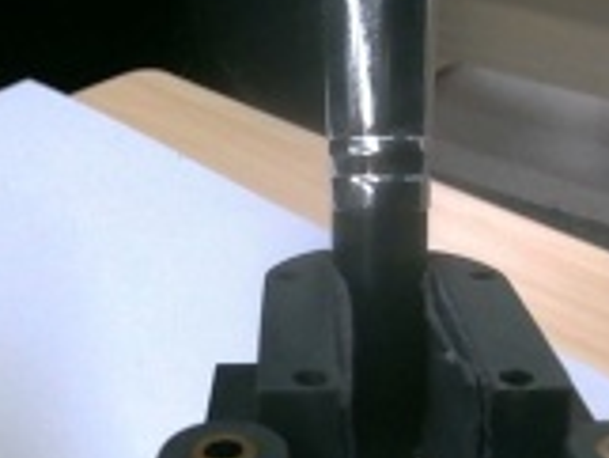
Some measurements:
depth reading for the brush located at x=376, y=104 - 9 centimeters.
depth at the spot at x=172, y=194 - 46 centimeters.
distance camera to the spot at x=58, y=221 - 45 centimeters.
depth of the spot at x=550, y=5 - 149 centimeters.
